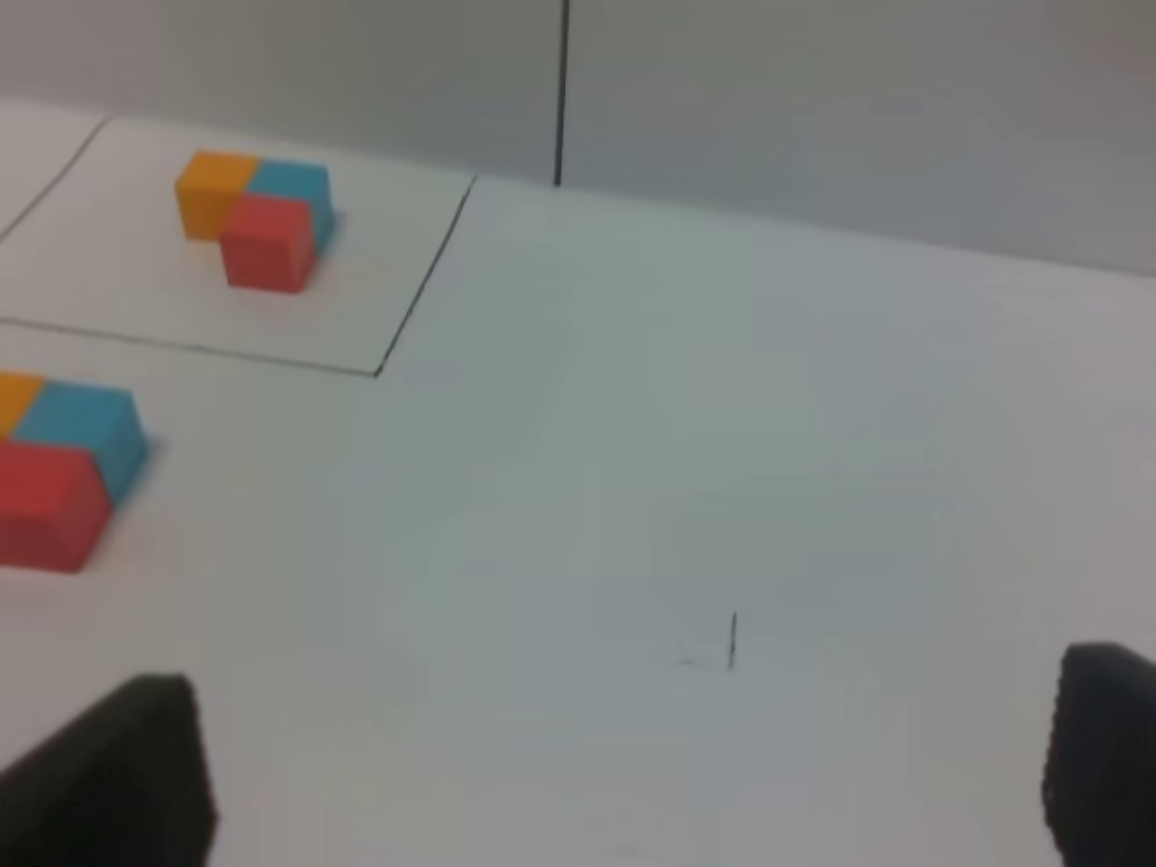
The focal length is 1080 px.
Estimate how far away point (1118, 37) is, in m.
0.617
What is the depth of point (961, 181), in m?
0.691
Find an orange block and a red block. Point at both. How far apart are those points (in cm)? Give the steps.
Orange block: at (214, 179), depth ≈ 65.1 cm
Red block: at (55, 501), depth ≈ 46.4 cm
Offset in the image plane ≈ 18.1 cm
Depth offset = 65.1 − 46.4 = 18.7 cm
Straight-line distance = √(offset in the image plane² + depth offset²) = √(18.1² + 18.7²) = 26.0 cm
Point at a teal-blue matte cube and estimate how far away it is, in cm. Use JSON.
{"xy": [94, 419], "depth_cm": 50.1}
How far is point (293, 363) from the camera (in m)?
0.594
